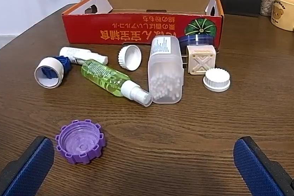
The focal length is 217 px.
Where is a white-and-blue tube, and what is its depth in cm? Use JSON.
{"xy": [51, 72], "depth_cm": 32.9}
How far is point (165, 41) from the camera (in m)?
0.294
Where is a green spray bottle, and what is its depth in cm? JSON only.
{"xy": [109, 78], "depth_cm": 29.3}
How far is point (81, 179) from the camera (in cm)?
19.5
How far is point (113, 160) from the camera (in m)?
0.214
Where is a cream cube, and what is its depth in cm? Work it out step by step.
Position in the image: (201, 58)
Opposite edges: (201, 45), (202, 74)
Size in the image = √((202 - 201)² + (74 - 45)²) = 29 px
Physical size ≈ 4.6 cm
Depth = focal length × physical size / size in the image = 217 × 4.6 / 29 = 34.4 cm
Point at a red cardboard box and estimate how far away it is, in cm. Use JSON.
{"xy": [133, 30], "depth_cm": 40.9}
